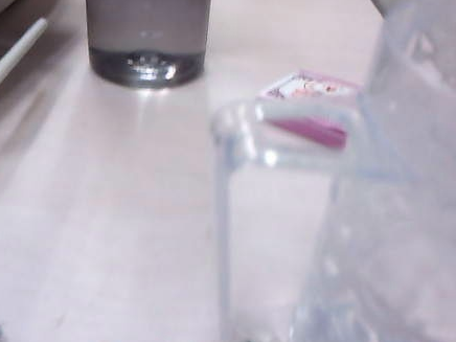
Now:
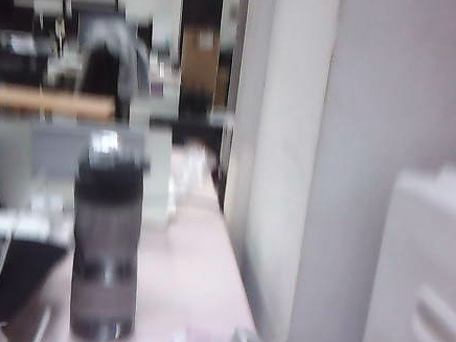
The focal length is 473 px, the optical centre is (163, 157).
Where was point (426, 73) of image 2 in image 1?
out of view
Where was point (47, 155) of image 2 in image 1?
out of view
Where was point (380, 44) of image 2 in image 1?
out of view
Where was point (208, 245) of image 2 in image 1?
out of view
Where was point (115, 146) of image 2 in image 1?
out of view
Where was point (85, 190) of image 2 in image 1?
out of view
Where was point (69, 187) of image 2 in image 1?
out of view
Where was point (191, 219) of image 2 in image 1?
out of view
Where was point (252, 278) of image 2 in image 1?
hidden
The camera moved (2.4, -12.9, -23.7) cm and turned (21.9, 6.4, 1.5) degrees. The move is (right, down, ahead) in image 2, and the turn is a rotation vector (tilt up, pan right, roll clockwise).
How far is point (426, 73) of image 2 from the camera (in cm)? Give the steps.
Match in image 1: out of view, so can't triangulate
Depth ~ 43.8 cm
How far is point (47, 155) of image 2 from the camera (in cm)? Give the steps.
Match in image 1: out of view, so can't triangulate
Depth ~ 77.4 cm
